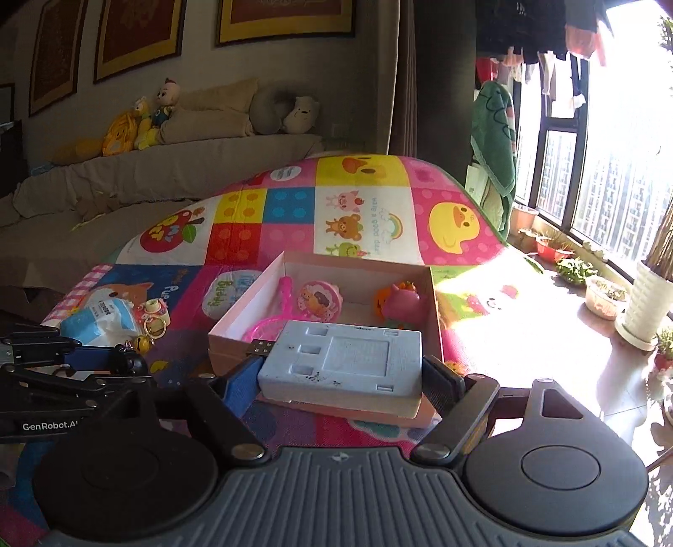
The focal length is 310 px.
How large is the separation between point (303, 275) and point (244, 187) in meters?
0.333

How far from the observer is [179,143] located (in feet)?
3.939

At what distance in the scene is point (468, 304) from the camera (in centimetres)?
45.5

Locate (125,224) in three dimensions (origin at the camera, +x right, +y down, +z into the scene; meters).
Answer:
(-0.833, -0.231, 0.995)

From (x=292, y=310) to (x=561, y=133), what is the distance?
10.265ft

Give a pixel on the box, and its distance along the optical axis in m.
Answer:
(239, 319), 0.302 m

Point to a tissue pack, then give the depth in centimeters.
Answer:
[101, 319], 29.0 centimeters

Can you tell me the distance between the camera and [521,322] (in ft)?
1.340

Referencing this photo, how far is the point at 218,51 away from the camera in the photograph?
1.175m

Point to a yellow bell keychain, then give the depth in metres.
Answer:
(140, 343), 0.304 metres

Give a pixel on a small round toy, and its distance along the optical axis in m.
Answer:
(153, 312), 0.356 m

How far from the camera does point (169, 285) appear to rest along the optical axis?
45.9cm

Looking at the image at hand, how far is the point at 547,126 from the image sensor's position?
2.324m

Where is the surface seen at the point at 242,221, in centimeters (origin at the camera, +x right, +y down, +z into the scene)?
(-18.8, -12.1, 57.7)

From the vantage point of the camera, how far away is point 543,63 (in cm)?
135.3

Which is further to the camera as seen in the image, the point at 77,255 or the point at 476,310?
the point at 77,255

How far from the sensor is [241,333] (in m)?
0.309

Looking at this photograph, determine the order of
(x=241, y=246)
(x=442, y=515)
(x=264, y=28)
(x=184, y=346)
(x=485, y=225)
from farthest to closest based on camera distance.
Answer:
1. (x=264, y=28)
2. (x=485, y=225)
3. (x=241, y=246)
4. (x=184, y=346)
5. (x=442, y=515)

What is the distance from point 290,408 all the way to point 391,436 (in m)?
0.094

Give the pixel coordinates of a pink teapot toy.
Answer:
(404, 305)

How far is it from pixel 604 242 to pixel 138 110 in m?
3.240

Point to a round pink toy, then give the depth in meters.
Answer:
[319,301], 0.368 meters

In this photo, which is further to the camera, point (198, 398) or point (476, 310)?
point (476, 310)
